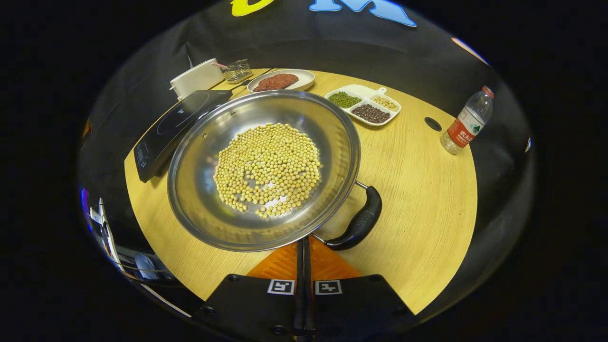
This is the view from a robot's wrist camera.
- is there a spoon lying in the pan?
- No, no spoon there.
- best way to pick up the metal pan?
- Grip it by the black handle and keep it level so the contents don't spill.
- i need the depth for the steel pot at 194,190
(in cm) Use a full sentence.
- From where the picture was taken, the steel pot at 194,190 is about 17.6 centimetres away.
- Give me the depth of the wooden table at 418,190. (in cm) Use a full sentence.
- The wooden table at 418,190 sits 19.0 centimetres from the camera.
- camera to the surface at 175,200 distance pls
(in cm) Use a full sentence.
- Looking through the camera, the surface at 175,200 is about 14.3 centimetres away.
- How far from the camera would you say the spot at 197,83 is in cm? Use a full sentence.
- The distance between the camera and the spot at 197,83 comes out to 39.0 centimetres.
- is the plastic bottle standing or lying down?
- The bottle is standing upright on the table.
